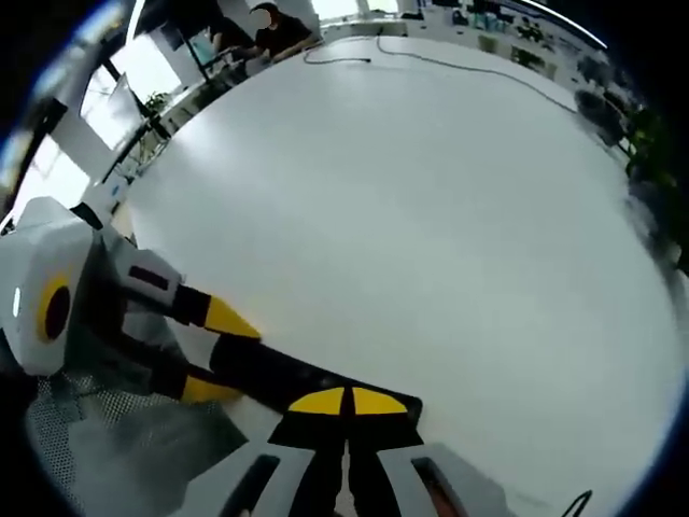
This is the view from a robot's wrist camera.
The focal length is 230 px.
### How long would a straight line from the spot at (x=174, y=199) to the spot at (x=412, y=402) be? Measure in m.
0.398 m

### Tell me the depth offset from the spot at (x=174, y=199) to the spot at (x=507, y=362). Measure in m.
-0.152 m

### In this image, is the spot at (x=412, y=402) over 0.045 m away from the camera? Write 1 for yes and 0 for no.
1

